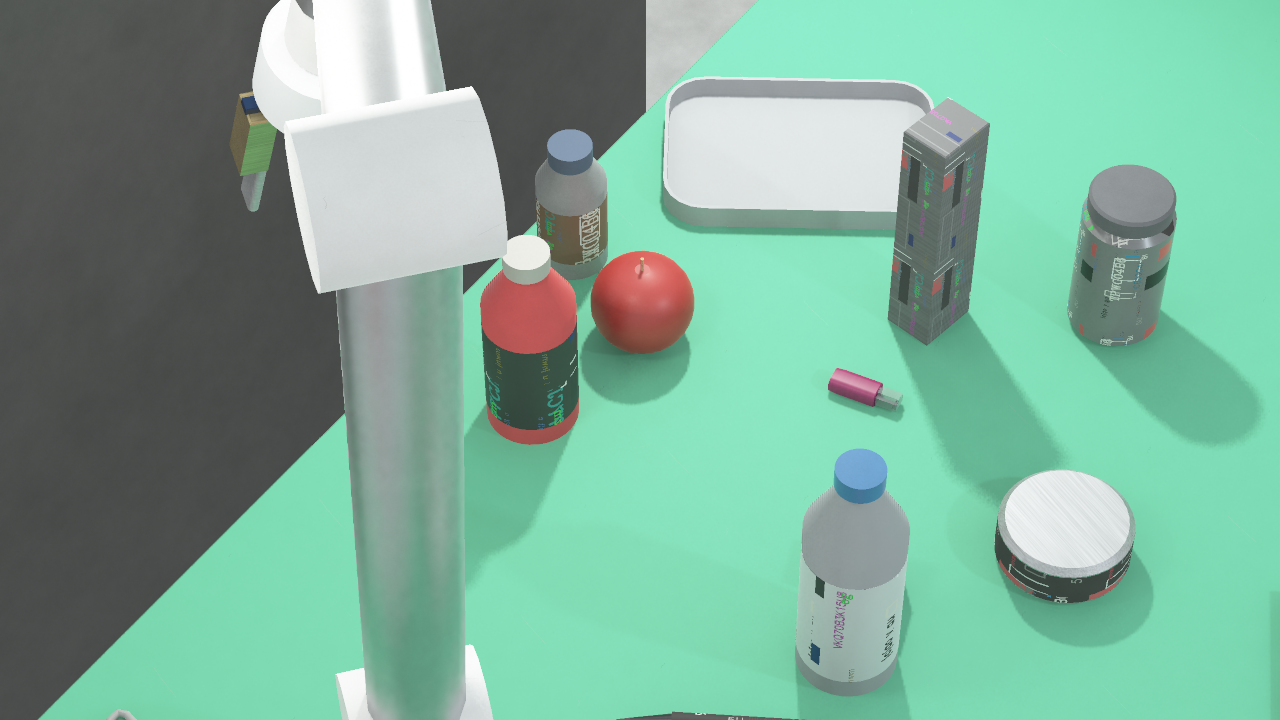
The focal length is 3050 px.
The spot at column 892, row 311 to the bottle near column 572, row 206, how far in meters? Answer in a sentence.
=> Measured in 3D, the distance from the spot at column 892, row 311 to the bottle near column 572, row 206 is 0.22 meters.
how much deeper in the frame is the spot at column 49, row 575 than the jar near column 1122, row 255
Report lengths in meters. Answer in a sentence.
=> The spot at column 49, row 575 is farther from the camera than the jar near column 1122, row 255 by 0.39 meters.
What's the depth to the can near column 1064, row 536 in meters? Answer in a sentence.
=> The can near column 1064, row 536 has a depth from the camera of 1.88 meters.
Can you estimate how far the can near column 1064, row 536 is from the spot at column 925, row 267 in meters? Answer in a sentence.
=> The vector from the spot at column 925, row 267 to the can near column 1064, row 536 has a length of 0.21 meters.
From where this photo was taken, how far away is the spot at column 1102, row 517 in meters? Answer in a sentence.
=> The camera sees the spot at column 1102, row 517 at a depth of 1.89 meters.
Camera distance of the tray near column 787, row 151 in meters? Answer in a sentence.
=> The distance from the camera to the tray near column 787, row 151 is 2.14 meters.
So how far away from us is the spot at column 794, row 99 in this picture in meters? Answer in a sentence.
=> By my estimate, the spot at column 794, row 99 is 2.18 meters from the camera.
